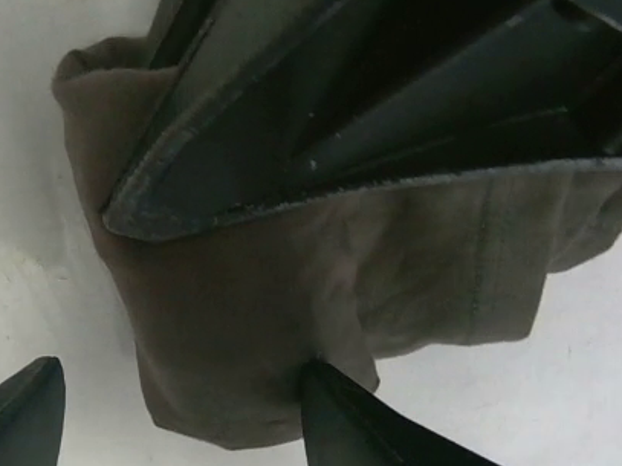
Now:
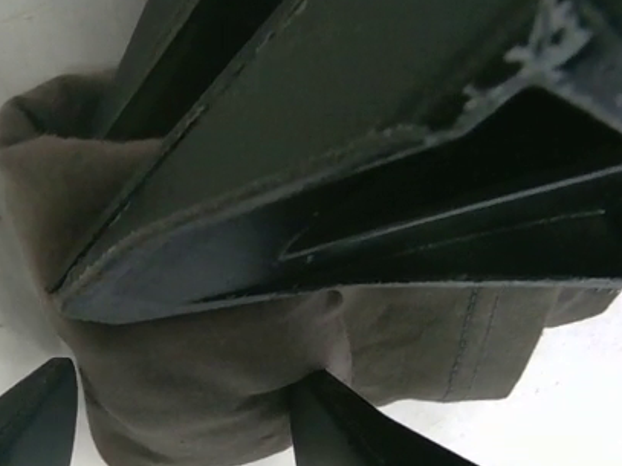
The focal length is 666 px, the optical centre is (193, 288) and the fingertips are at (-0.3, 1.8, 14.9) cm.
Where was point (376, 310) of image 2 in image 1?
[395, 260]
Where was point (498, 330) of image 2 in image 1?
[509, 262]
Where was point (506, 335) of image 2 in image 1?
[516, 266]
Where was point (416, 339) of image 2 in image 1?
[435, 283]
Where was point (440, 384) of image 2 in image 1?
[463, 324]
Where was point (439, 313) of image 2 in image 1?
[453, 253]
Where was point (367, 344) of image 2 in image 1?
[391, 295]
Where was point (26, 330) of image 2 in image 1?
[83, 282]
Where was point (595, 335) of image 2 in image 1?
[619, 291]
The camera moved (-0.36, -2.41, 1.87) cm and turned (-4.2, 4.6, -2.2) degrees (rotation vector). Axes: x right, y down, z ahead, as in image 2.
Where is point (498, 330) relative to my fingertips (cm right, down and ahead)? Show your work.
Match in image 1: (509, 262)
Lens distortion: small
Corrected for the turn = (509, 262) rotated by (4.2, -4.6, 2.2) degrees = (449, 225)
Shift in y = 225 - 330 = -105 px
Pixels from centre = 225 - 288 = -63 px
Depth = (focal length · move down - pixels from centre · move ahead) / shift = (666 · (-2.41) - (-63) · 1.87) / (-105) = (-1605.06 - (-117.81)) / (-105) = -1487.25 / (-105) = 14.2 cm
Right of the camera = (x - centre x) · depth / focal length = (498 - 193) · 14.2 / 666 = 6.5 cm
Down from the camera = (y - centre y) · depth / focal length = (330 - 288) · 14.2 / 666 = 0.9 cm
Offset = (right, down, depth) - fingertips = (6.5, 0.9, 14.2) - (-0.3, 1.8, 14.9) = (6.8, -0.9, -0.7) cm
Is that point where the fingertips would close? no
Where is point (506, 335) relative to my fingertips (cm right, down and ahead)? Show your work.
Match in image 1: (516, 266)
Lens distortion: small
Corrected for the turn = (516, 266) rotated by (4.2, -4.6, 2.2) degrees = (455, 230)
Shift in y = 230 - 335 = -105 px
Pixels from centre = 230 - 288 = -58 px
Depth = (focal length · move down - pixels from centre · move ahead) / shift = (666 · (-2.41) - (-58) · 1.87) / (-105) = (-1605.06 - (-108.46)) / (-105) = -1496.6 / (-105) = 14.3 cm
Right of the camera = (x - centre x) · depth / focal length = (506 - 193) · 14.3 / 666 = 6.7 cm
Down from the camera = (y - centre y) · depth / focal length = (335 - 288) · 14.3 / 666 = 1.0 cm
Offset = (right, down, depth) - fingertips = (6.7, 1.0, 14.3) - (-0.3, 1.8, 14.9) = (7.0, -0.8, -0.6) cm
Is that point where the fingertips would close? no
